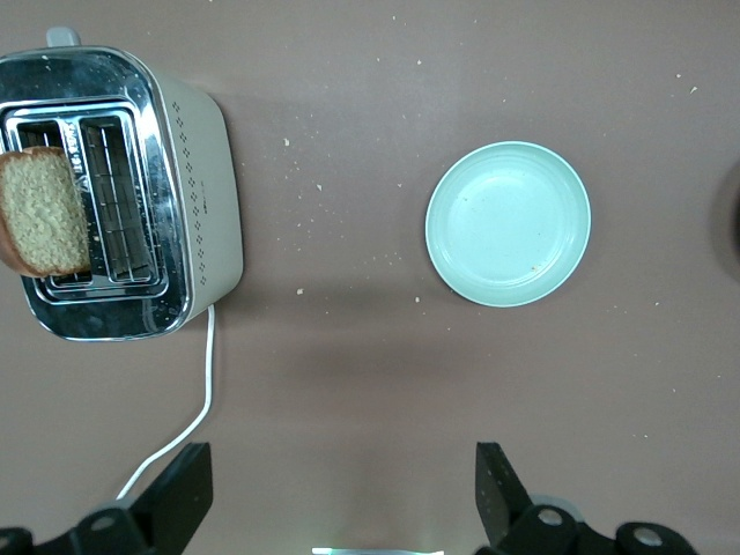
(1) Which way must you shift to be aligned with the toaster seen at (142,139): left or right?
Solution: Left.
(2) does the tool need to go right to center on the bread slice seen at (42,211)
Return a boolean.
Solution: False
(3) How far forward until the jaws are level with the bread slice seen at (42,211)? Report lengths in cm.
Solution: 21 cm.
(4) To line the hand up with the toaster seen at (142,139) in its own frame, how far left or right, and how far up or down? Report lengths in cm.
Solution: 18 cm left, then 16 cm up.
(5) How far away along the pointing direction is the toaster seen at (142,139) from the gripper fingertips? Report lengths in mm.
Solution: 216 mm.
